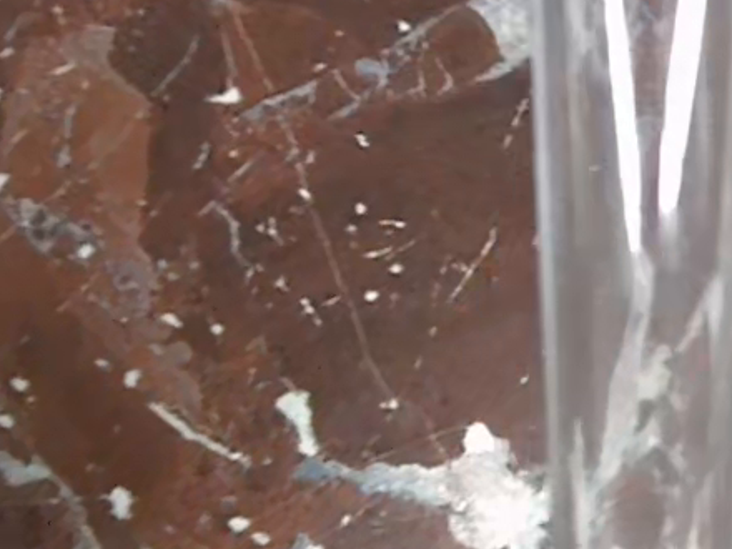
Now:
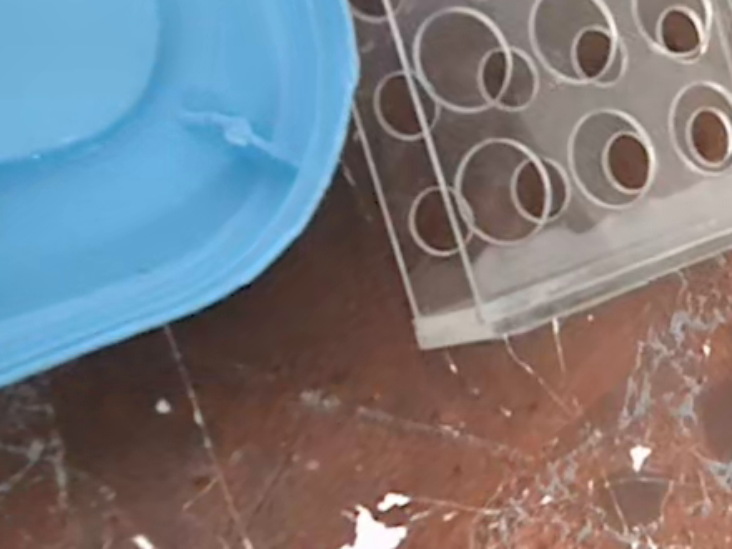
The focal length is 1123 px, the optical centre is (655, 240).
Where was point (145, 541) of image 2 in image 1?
out of view
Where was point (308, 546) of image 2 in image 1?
out of view
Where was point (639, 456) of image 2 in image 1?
out of view
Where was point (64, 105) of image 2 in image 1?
out of view
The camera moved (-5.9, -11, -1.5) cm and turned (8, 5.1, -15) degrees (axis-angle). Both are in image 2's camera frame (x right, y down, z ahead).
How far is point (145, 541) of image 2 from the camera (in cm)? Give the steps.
Same point in image 1: out of view, so can't triangulate
Depth ≈ 16.5 cm
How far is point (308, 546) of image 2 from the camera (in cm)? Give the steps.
Same point in image 1: out of view, so can't triangulate
Depth ≈ 17.7 cm
